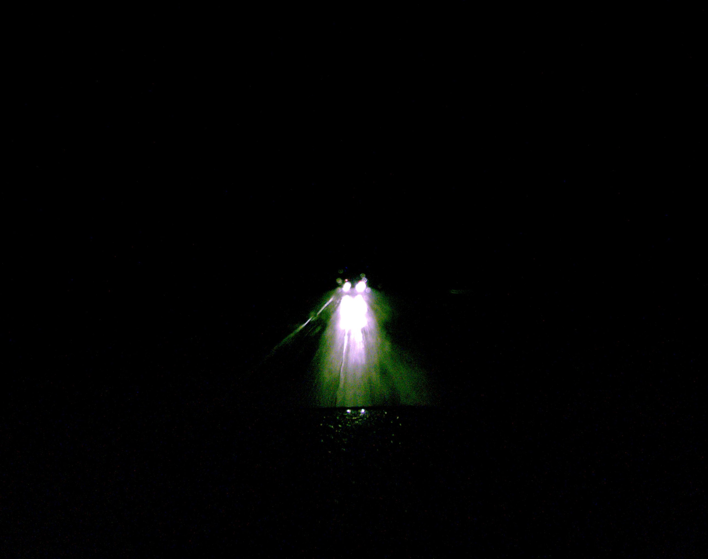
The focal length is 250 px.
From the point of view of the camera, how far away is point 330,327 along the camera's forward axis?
29.4 feet

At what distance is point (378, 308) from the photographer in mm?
14069

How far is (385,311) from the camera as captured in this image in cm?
1278

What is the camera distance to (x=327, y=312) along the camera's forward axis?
13.4 m

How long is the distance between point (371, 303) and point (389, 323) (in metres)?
7.88

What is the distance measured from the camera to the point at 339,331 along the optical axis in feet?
26.9

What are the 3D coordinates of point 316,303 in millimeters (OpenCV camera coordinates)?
(-2699, 1478, 17091)

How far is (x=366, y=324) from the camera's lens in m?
9.30

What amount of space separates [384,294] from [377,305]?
10018 millimetres

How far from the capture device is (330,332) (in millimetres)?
8185

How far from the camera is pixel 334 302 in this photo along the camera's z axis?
18.9 metres

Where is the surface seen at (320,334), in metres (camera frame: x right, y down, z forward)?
(-1.11, 1.67, 7.97)

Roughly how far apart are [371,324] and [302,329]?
254 cm

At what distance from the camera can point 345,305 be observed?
17015 mm

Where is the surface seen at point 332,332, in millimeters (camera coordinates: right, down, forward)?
(-747, 1635, 8162)
